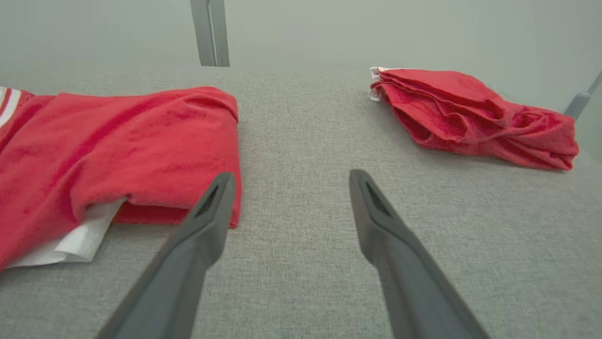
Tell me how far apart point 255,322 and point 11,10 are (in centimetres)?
96.0

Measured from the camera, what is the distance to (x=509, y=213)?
0.775 feet

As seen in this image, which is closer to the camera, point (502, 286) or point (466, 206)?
point (502, 286)

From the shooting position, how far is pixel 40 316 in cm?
15.0

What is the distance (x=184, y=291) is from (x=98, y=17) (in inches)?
32.98

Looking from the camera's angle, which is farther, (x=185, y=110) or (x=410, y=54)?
(x=410, y=54)

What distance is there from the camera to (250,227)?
20.1cm

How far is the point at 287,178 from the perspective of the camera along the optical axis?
23.9cm

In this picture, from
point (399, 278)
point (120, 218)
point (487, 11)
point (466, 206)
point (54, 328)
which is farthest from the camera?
point (487, 11)

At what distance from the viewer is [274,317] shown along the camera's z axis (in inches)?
6.48

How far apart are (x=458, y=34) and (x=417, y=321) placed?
0.802 meters

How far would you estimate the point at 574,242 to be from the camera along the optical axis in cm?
22.2

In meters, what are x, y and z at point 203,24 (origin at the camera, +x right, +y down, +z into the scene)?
(-0.237, -0.351, 0.660)

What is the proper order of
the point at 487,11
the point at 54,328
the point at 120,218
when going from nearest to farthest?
the point at 54,328, the point at 120,218, the point at 487,11

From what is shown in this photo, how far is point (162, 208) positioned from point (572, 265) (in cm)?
28.9

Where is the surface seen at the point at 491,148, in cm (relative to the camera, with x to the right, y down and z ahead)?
(17.2, -1.9, 26.9)

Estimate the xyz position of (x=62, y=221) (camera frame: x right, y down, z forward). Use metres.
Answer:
(-0.143, 0.032, 0.160)

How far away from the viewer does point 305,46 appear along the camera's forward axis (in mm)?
700

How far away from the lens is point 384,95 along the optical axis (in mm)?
334

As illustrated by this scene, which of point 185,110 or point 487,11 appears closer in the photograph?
point 185,110

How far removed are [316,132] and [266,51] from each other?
0.503m

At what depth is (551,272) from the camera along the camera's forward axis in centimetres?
20.2
